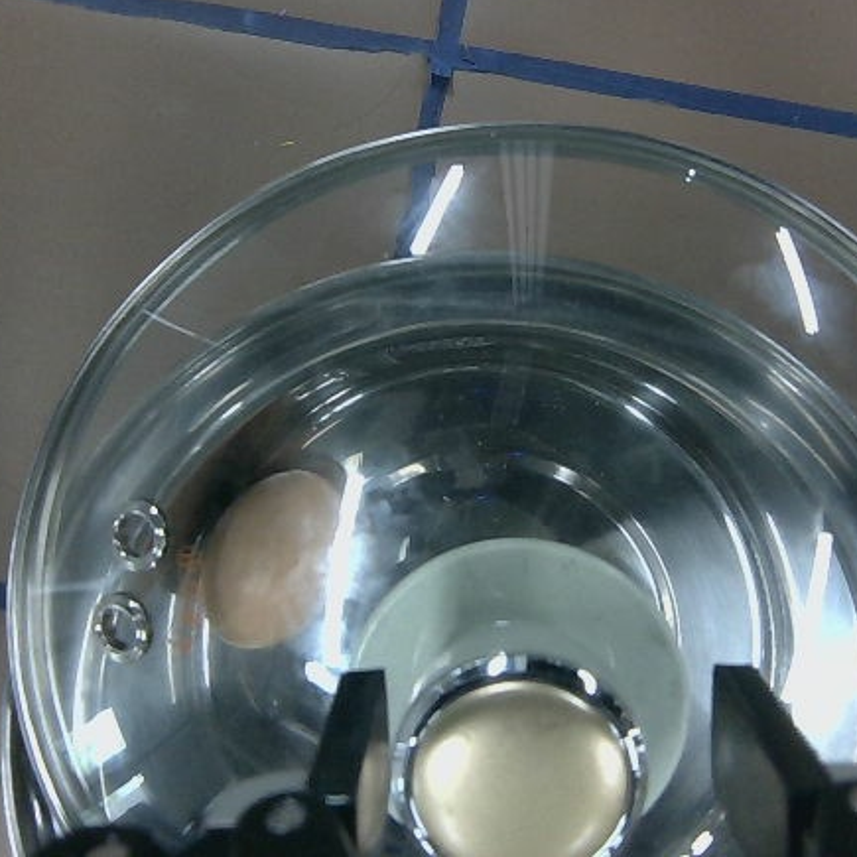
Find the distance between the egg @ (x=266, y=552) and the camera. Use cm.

23.1 cm

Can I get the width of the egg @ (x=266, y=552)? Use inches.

1.2 in

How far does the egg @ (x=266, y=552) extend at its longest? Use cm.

4.4 cm

